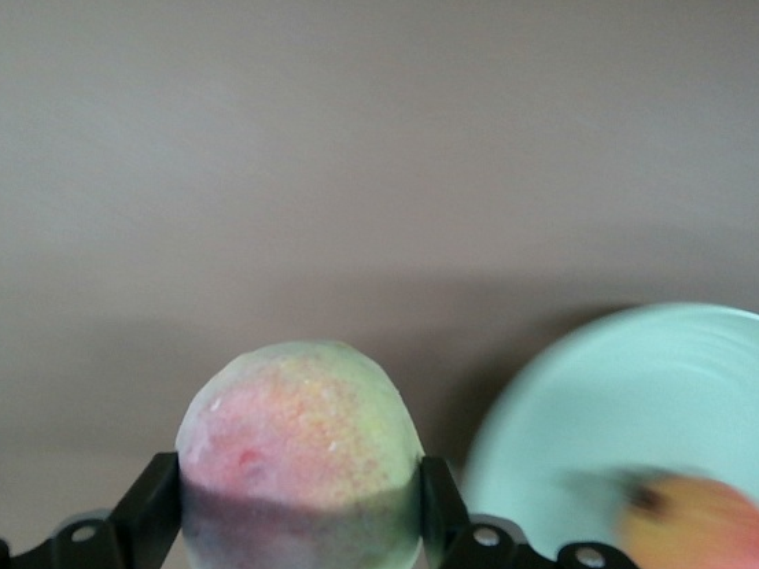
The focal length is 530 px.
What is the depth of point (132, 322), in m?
0.302
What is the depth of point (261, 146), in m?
0.288
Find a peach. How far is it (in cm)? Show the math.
Position in the image: (298, 443)
Endpoints: (181, 476), (416, 476)
Apparent size = 416 - 181 = 235 px
True size ≈ 6.1 cm
Distance = focal length · true size / apparent size = 530 · 6.1 / 235 = 13.8 cm
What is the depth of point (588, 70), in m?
0.282
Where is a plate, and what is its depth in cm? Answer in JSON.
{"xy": [667, 384], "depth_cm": 30.0}
